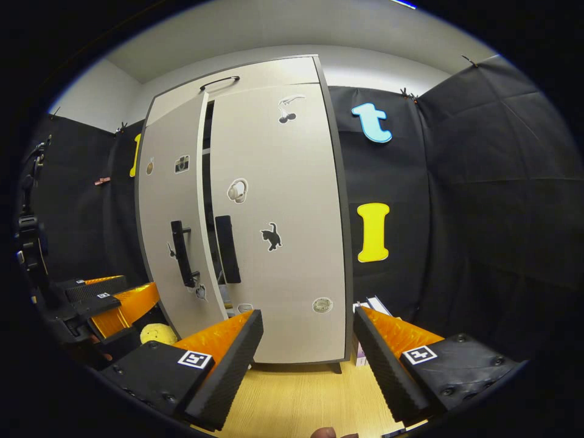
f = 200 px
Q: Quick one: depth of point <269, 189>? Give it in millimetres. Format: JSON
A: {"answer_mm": 359}
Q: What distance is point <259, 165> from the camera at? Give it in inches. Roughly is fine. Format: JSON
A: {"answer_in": 14}
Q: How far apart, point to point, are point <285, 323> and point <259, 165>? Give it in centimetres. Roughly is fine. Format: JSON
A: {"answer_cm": 38}
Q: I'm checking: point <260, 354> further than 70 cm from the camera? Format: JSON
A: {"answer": false}
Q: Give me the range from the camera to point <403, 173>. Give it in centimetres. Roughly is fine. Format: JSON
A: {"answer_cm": 83}
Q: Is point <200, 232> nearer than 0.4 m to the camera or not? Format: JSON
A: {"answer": true}
